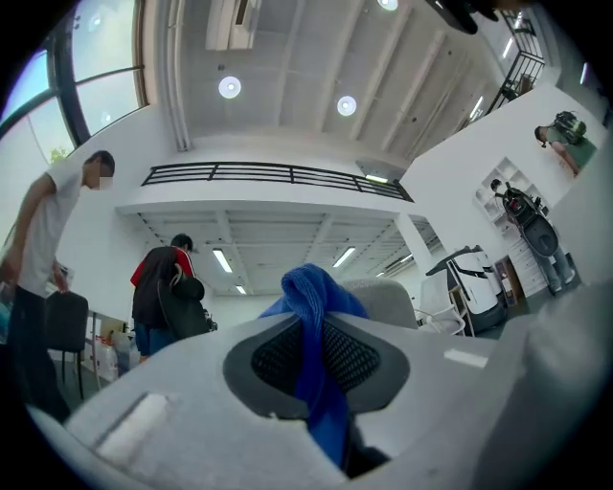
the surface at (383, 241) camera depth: 379.8 cm
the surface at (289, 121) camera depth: 394.4 cm
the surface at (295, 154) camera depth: 347.6 cm
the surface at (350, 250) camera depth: 348.2 cm
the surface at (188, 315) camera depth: 60.3 cm
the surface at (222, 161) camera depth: 261.2 cm
